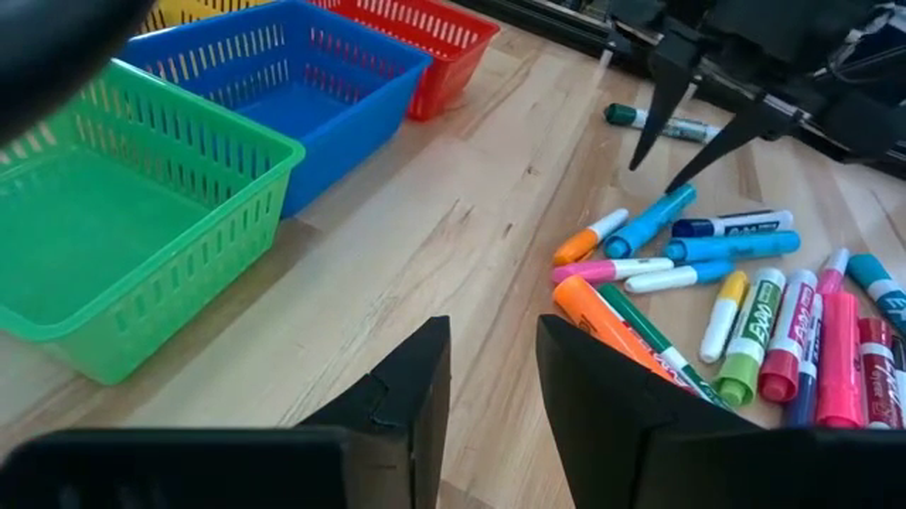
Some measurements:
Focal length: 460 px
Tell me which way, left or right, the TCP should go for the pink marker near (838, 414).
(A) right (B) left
(A)
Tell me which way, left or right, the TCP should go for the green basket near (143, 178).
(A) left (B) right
(A)
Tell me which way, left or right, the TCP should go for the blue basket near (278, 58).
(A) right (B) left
(B)
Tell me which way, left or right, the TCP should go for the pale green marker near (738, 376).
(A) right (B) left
(A)
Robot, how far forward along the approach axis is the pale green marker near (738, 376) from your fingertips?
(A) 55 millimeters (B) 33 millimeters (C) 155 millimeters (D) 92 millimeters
(D)
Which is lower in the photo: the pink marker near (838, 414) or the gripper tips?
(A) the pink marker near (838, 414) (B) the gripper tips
(A)
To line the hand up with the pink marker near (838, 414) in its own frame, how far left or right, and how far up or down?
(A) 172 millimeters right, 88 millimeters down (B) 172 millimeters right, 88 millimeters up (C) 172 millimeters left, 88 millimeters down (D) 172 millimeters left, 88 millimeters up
(A)
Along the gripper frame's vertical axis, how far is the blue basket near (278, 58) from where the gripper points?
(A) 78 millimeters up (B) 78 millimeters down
(A)
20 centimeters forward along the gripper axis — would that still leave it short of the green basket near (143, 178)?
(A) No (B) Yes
(A)
